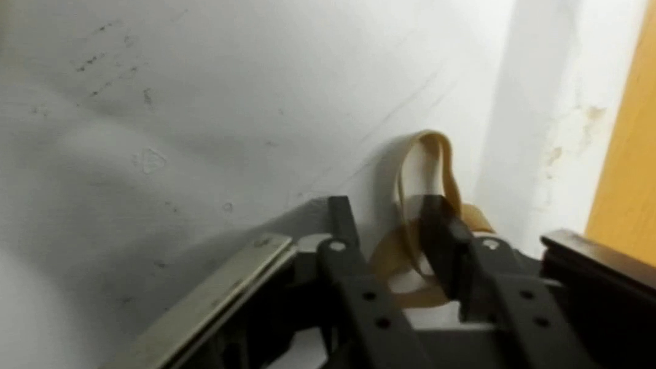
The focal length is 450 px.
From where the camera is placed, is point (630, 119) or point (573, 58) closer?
point (573, 58)

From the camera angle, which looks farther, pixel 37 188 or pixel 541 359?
pixel 37 188

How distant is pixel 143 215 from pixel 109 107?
4.3 cm

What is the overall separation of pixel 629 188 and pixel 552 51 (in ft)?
0.747

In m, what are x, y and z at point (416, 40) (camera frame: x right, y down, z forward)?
(0.031, -0.050, 0.158)

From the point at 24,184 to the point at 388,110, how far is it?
0.140 metres

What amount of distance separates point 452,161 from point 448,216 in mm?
27

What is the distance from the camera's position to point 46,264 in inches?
6.96

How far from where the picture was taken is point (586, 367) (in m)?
0.076

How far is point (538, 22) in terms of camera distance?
0.155 metres

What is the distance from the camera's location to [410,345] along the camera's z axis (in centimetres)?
8.1

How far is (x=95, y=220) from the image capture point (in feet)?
0.567

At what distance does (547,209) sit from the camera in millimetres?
171

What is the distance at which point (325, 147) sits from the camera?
167mm

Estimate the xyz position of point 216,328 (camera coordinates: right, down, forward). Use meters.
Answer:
(-0.023, 0.030, 0.094)

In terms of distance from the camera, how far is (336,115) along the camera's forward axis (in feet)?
0.538

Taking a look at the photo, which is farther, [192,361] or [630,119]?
[630,119]
